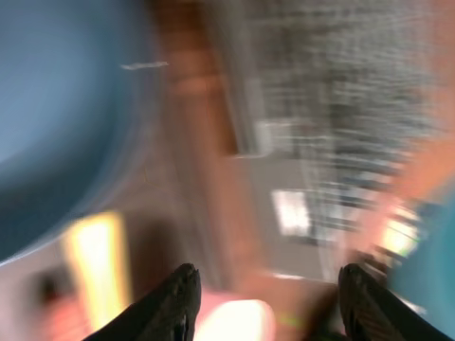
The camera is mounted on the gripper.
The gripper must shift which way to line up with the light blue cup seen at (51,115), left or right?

left

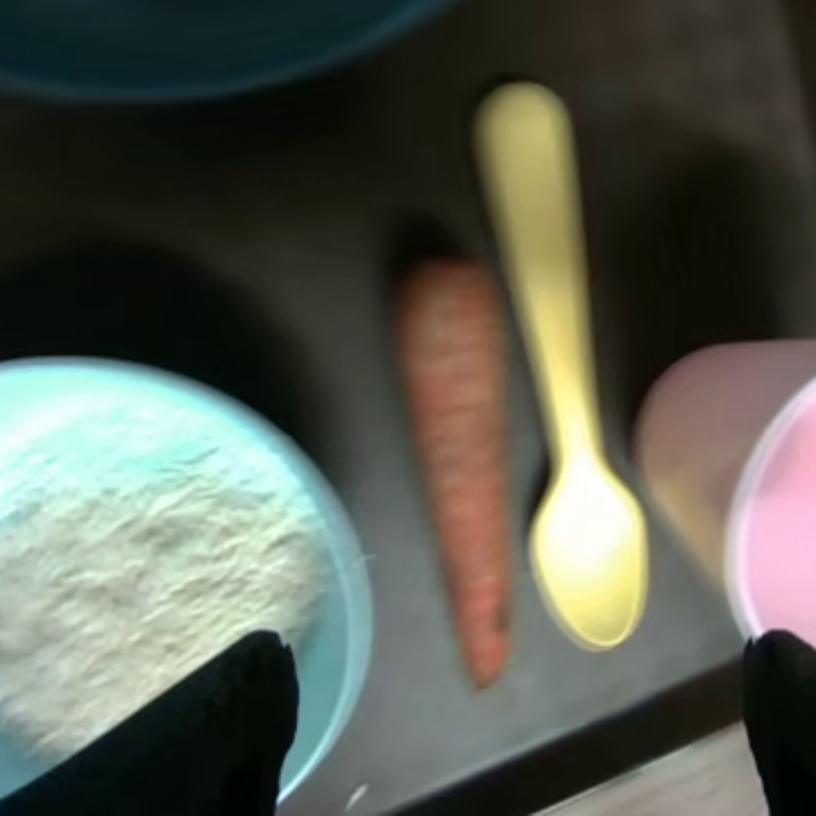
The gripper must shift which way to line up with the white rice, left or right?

left

